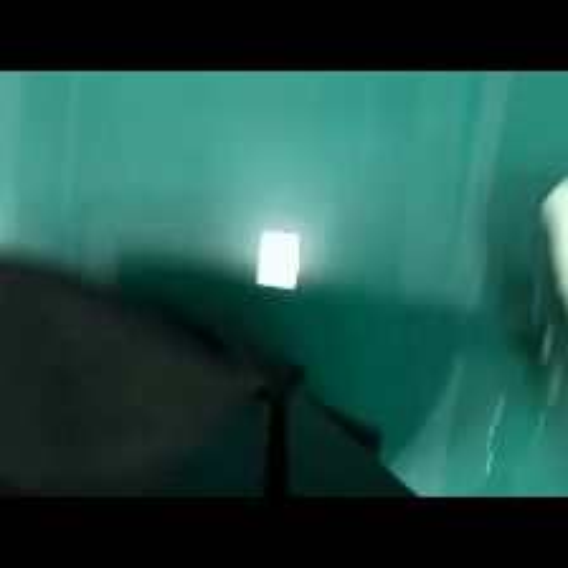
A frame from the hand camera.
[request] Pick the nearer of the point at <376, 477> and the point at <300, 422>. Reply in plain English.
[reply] That's the point at <376, 477>.
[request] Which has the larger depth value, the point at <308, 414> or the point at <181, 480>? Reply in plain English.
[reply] The point at <308, 414> lies farther out.
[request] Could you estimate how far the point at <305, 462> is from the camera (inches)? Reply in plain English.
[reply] Somewhere near 4.9 inches.
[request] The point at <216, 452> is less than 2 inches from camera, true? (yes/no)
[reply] No
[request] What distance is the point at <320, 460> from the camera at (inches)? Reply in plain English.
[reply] 4.7 inches or so.
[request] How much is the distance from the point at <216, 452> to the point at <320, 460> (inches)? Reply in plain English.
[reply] It's about 0.8 inches.
